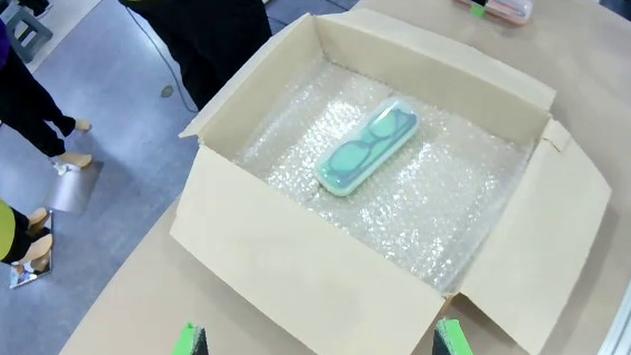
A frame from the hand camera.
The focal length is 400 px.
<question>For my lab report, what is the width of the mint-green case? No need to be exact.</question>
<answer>0.06 m</answer>
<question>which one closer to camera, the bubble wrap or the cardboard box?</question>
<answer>The cardboard box</answer>
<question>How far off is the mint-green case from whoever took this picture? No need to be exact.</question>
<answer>0.52 m</answer>
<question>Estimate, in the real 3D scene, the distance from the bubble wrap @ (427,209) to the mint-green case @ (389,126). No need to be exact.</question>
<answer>0.12 m</answer>
